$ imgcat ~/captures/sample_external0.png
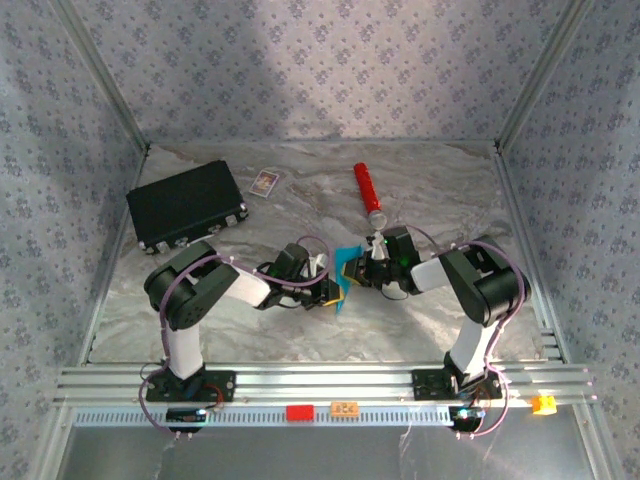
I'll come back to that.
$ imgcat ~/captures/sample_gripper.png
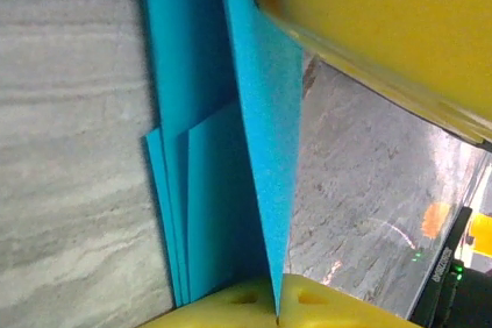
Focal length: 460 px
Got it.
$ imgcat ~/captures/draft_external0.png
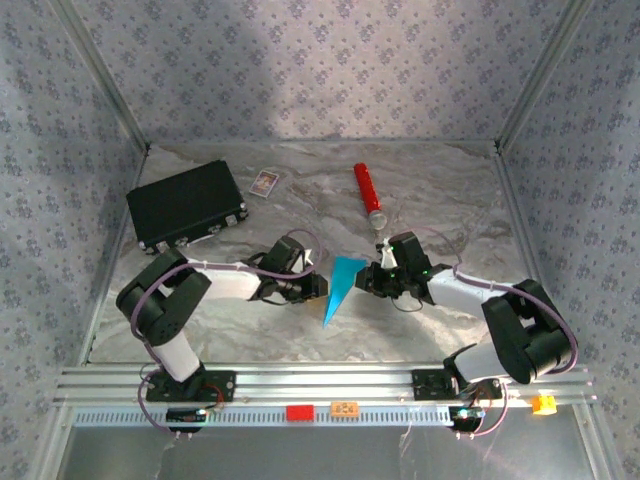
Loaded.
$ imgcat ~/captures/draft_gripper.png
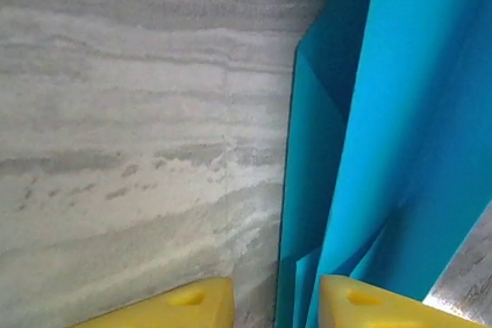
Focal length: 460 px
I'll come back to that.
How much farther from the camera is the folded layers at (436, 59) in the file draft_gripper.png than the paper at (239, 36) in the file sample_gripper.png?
4.2 cm.

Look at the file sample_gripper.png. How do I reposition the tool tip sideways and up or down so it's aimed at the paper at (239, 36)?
0.5 cm left; 5.6 cm up.

